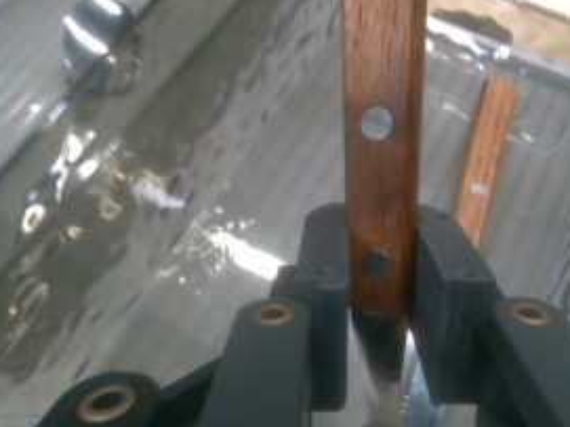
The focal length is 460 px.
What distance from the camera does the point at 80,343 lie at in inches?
7.63

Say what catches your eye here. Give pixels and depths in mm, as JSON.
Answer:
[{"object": "wooden-handled utensil", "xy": [381, 116], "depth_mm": 78}]

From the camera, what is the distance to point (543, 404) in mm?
50

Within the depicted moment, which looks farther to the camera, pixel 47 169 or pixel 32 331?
pixel 32 331

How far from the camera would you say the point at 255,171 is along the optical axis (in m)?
0.219

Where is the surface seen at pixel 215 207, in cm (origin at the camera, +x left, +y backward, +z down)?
(3.1, -21.2, -0.3)

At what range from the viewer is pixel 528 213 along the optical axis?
200 mm

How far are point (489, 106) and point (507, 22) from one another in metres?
0.054

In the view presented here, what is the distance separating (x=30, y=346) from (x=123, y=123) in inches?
3.64

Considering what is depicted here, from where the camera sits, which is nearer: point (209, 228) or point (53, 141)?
point (53, 141)

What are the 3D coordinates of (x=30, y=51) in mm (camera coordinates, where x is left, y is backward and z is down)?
(138, -265, -89)

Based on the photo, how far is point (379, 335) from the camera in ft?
0.294

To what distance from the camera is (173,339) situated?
0.633 ft

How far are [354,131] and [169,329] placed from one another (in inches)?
5.65

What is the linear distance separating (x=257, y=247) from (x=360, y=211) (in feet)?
0.409

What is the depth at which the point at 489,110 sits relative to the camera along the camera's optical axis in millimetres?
206

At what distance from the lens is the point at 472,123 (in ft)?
0.731

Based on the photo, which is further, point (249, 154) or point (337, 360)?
point (249, 154)
